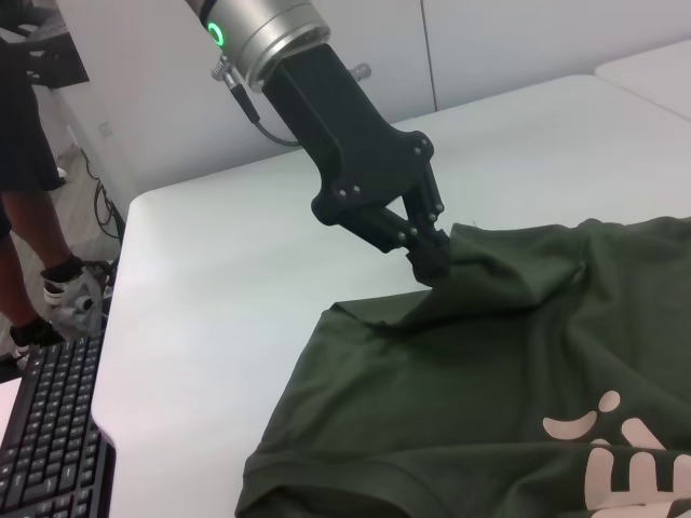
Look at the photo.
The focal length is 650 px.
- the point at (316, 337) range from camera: 483 mm.
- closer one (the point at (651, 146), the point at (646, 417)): The point at (646, 417).
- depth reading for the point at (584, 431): 369 mm.
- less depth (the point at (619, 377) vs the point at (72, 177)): The point at (619, 377).
